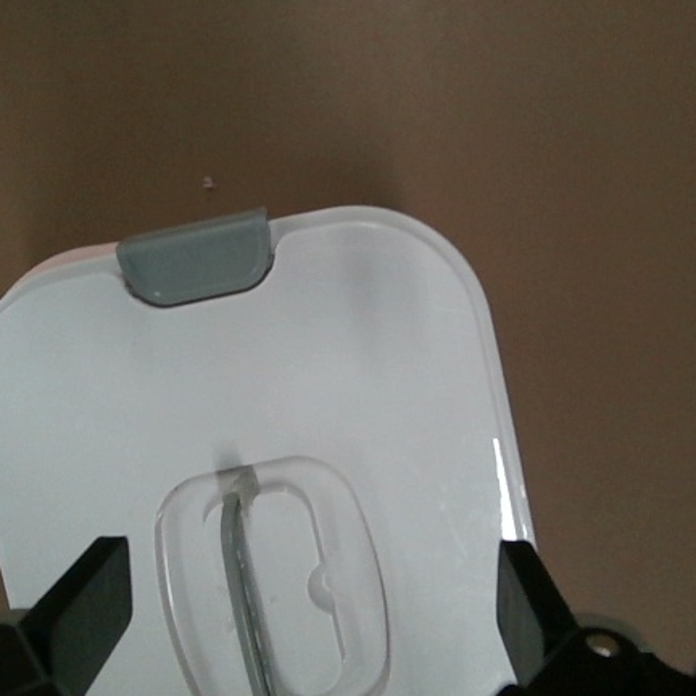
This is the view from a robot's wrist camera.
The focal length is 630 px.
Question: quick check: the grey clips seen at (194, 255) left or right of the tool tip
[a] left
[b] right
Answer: [a]

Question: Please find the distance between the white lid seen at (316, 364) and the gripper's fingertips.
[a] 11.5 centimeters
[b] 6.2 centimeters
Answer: [a]

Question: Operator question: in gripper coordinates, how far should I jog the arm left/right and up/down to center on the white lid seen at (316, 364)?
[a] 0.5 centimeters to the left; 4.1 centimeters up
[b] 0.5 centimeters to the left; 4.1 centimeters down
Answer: [a]

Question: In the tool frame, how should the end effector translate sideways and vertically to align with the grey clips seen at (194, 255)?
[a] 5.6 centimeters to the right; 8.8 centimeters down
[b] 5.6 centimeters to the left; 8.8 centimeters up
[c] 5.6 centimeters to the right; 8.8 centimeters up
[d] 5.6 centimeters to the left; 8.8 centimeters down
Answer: [b]

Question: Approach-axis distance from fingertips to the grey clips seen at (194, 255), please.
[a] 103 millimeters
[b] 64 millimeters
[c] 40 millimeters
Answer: [a]

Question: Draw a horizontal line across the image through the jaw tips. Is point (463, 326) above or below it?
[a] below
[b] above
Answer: [b]

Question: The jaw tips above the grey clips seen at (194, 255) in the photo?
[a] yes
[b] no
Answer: [b]

